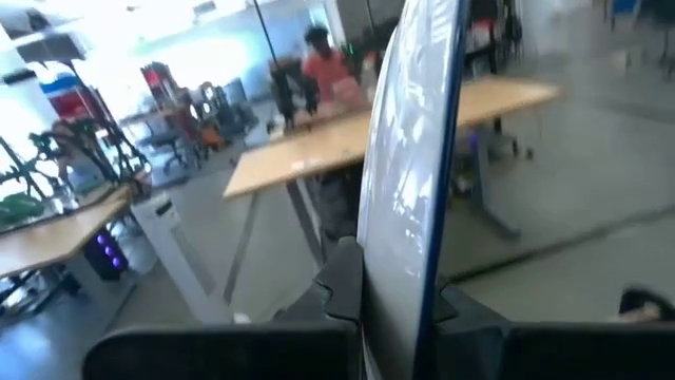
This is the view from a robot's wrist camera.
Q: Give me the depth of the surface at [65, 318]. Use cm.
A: It's about 246.2 cm away.
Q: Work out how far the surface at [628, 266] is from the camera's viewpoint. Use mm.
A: Looks like 1622 mm.
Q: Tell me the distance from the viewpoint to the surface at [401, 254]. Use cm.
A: Looks like 6.9 cm.
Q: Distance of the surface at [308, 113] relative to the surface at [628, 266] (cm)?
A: Approximately 210.2 cm.
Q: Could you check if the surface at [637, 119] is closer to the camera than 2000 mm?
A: no
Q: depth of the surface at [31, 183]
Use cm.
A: Maybe 266.5 cm.
